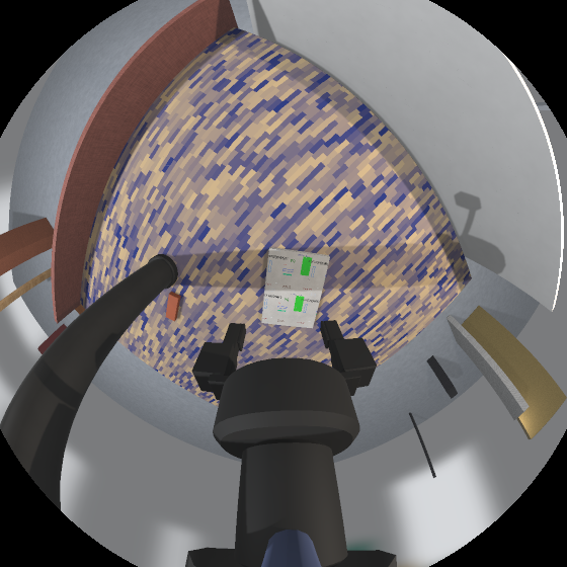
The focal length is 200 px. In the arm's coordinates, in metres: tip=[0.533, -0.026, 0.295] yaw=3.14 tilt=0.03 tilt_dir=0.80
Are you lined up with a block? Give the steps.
Block: pixel (172, 306)
Going straight down, the gripper lands at: (283, 246)
Error right in the image ≈ -0.302 m
Error up in the image ≈ -0.141 m
Image right, in the arm's axes = (cos(yaw), sin(yaw)) = (cos(3.14), sin(3.14)) = (-1.000, 0.002)
Image up, in the arm's axes = (-sin(yaw), cos(yaw)) = (-0.002, -1.000)
Move = error right × image right + error up × image up = -0.302 × (-1.000, 0.002) + (-0.141) × (-0.002, -1.000) = (0.302, 0.140) m
Target = tip + move = (0.533, -0.026) + (0.302, 0.140) = (0.835, 0.114) m
Length of the move = √(0.302² + 0.140²) = 0.333 m
Lined up (within 0.02 m)? 0.333 ≥ 0.02, so no
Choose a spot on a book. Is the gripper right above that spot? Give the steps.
Book: pixel (293, 287)
Going straight down, the gripper lands at: (283, 246)
Error right in the image ≈ 0.019 m
Error up in the image ≈ -0.093 m
Image right, in the arm's axes = (cos(yaw), sin(yaw)) = (cos(3.14), sin(3.14)) = (-1.000, 0.002)
Image up, in the arm's axes = (-sin(yaw), cos(yaw)) = (-0.002, -1.000)
Move = error right × image right + error up × image up = 0.019 × (-1.000, 0.002) + (-0.093) × (-0.002, -1.000) = (-0.019, 0.093) m
Target = tip + move = (0.533, -0.026) + (-0.019, 0.093) = (0.514, 0.067) m
Length of the move = √((-0.019)² + 0.093²) = 0.095 m
Lined up (within 0.02 m)? 0.095 ≥ 0.02, so no
